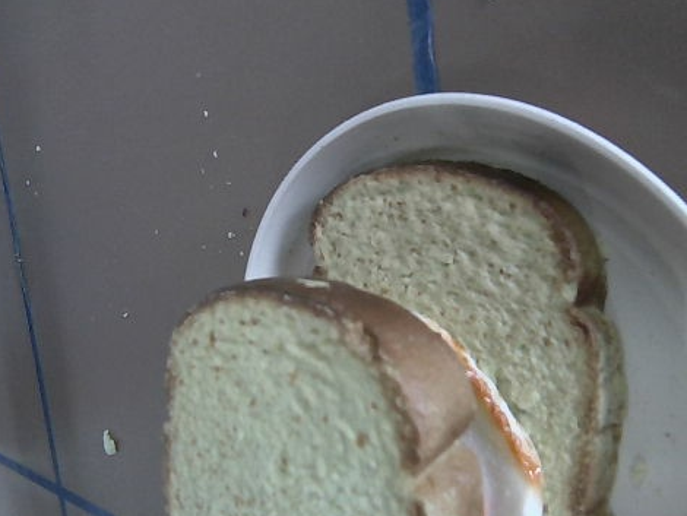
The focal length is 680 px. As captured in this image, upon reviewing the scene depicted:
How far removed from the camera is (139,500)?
441 millimetres

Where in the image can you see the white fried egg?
(506, 509)

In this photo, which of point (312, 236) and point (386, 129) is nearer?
point (386, 129)

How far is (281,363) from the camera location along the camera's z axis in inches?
5.53

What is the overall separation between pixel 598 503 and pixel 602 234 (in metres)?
0.078

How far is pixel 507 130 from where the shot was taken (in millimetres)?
192

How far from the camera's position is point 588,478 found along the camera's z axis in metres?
0.184

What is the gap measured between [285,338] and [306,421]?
0.017m

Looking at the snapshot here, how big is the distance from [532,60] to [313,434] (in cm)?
13.1

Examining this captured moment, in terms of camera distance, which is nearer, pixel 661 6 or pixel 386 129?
pixel 661 6

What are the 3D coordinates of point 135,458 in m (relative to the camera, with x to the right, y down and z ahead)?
(-0.134, 0.129, 0.435)

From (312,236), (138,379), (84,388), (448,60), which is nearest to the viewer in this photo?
(448,60)

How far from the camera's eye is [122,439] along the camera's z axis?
0.444 metres

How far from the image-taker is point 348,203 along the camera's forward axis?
228 mm

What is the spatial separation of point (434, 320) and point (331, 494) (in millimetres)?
87

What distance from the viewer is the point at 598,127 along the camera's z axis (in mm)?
190

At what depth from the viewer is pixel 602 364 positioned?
0.178 metres

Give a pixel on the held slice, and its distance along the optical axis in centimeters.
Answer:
(288, 494), 14.0 centimeters

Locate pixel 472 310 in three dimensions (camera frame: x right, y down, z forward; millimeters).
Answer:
(39, 16, 200)
